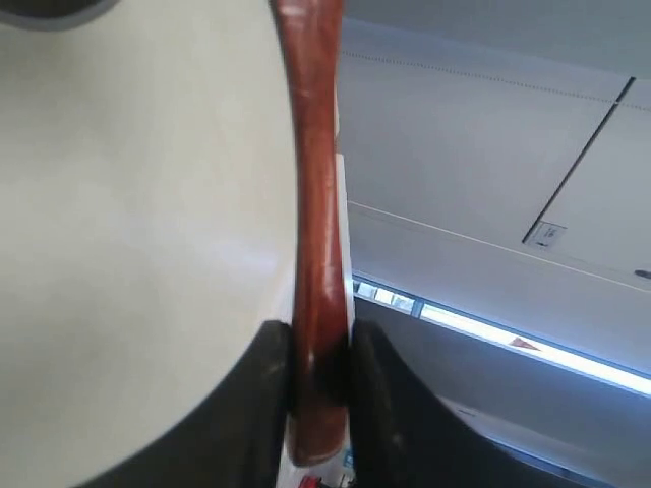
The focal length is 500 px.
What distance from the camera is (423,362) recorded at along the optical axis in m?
2.759

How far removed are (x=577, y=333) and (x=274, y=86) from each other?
1872mm

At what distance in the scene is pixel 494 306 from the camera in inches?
75.84

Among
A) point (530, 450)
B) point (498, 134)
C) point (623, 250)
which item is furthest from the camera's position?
point (530, 450)

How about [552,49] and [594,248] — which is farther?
[594,248]

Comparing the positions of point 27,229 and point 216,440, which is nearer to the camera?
point 216,440

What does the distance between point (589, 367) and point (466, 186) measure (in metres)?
1.355

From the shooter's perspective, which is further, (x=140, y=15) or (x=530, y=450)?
(x=530, y=450)

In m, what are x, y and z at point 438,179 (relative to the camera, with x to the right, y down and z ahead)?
(0.302, -0.115, 1.320)

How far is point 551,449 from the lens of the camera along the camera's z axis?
3164mm

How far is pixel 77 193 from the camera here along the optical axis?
0.218 m

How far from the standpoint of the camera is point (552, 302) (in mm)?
1727

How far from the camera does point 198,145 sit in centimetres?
30.3

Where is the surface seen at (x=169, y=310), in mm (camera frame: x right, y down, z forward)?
(-100, 56, 325)

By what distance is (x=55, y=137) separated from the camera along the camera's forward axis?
198 millimetres

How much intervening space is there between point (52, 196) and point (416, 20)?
2.380 feet

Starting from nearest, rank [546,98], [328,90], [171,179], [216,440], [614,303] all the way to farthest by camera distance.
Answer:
[216,440]
[328,90]
[171,179]
[546,98]
[614,303]

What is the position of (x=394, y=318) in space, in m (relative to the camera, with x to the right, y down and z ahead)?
(0.334, 0.457, 2.395)

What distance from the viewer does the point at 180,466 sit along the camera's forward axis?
2.47 inches

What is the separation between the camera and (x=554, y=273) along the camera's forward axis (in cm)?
154.7

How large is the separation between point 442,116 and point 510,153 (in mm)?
179

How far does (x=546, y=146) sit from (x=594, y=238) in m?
0.386

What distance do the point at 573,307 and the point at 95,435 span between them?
1.731 m
